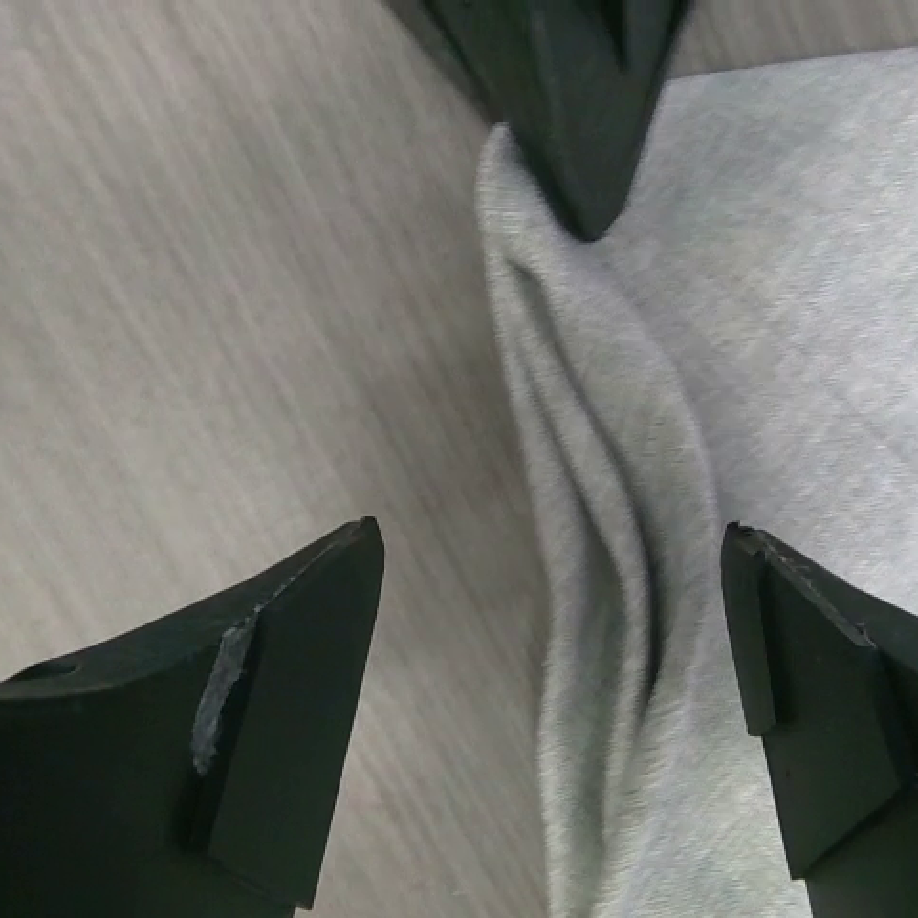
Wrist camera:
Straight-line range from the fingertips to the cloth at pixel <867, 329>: ten centimetres.
